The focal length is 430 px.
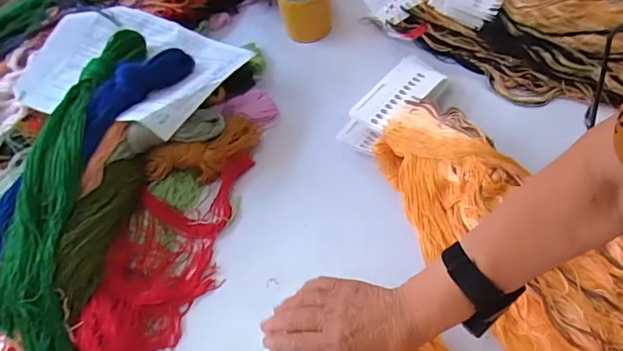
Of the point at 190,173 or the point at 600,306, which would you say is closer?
the point at 600,306

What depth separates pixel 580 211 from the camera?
0.315 m

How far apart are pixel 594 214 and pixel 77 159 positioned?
1.880 ft

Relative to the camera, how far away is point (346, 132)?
0.631 meters

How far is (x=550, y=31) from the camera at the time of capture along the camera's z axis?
0.626m

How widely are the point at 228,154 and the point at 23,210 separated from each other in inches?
9.62

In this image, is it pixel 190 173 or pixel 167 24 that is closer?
pixel 190 173

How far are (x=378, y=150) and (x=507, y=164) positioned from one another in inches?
6.73

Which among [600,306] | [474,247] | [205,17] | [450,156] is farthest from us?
[205,17]

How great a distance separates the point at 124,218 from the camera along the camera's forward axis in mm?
592

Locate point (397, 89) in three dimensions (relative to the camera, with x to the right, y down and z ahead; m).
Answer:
(0.130, -0.128, 0.639)

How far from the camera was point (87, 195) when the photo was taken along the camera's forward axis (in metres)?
0.588

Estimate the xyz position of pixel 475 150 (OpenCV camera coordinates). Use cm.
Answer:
(20.7, -3.1, 52.4)

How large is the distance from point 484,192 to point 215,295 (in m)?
0.363

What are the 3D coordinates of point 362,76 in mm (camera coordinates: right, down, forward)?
(92, -172, 763)

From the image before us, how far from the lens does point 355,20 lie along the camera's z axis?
0.790 m

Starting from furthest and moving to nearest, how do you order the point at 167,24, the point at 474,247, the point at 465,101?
the point at 167,24 → the point at 465,101 → the point at 474,247

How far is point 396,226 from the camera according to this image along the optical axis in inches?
23.35

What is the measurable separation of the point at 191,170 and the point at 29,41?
0.347m

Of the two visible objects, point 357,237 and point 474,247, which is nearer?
point 474,247

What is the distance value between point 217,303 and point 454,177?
0.339 metres

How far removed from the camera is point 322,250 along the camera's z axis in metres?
0.596

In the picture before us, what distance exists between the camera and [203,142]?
626mm
